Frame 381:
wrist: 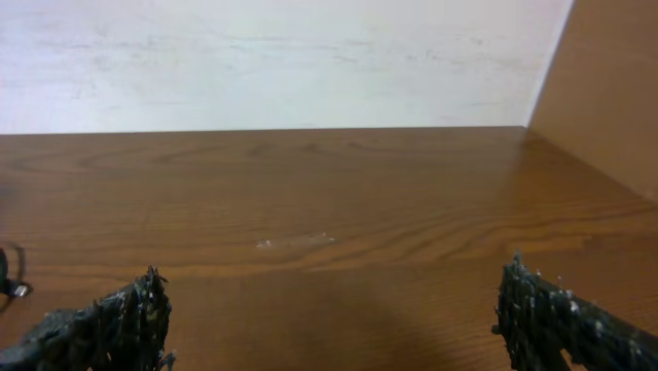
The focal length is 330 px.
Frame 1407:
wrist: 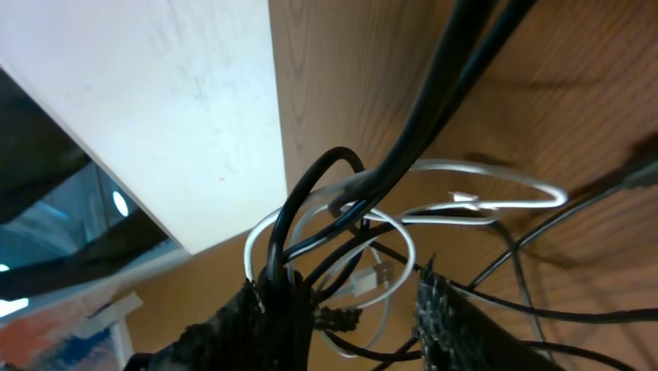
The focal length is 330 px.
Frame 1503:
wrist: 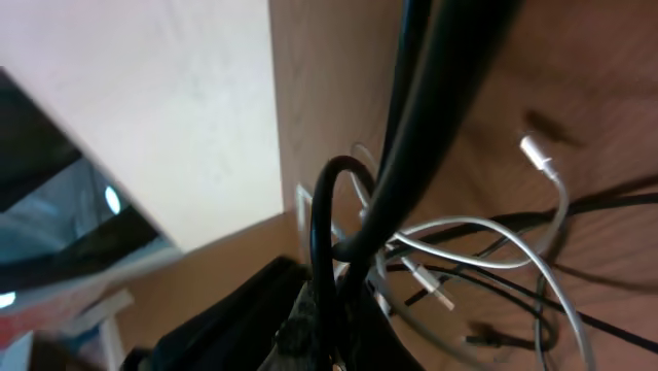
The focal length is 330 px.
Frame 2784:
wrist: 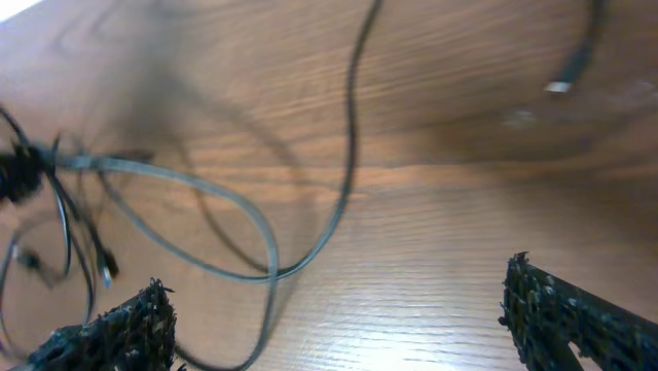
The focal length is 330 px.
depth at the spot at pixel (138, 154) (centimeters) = 35.3
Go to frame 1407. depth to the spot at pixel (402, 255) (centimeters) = 41.2
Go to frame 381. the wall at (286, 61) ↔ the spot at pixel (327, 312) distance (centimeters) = 41.7
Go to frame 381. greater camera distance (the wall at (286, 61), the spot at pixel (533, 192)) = wall at (286, 61)
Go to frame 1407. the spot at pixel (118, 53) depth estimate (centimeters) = 47.1
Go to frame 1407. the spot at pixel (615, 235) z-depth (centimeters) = 16.6
